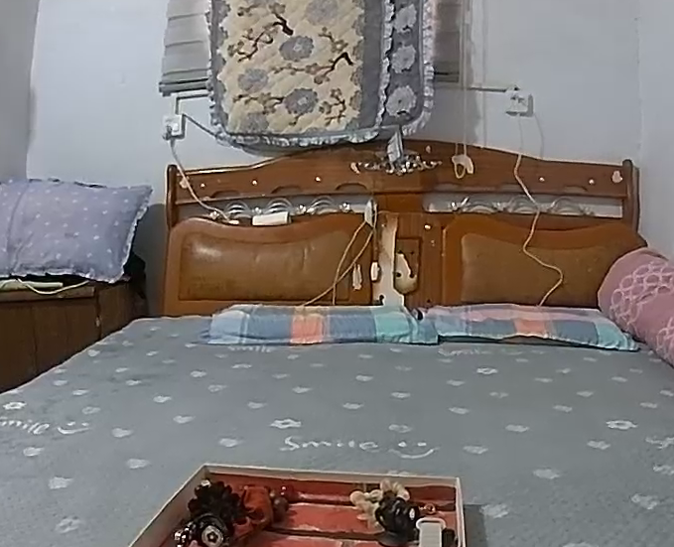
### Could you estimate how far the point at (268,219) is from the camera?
229.8 cm

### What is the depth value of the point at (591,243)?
209.4 cm

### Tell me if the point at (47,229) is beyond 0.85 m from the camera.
Yes

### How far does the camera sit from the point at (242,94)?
225.8 cm

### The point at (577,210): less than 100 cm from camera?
No

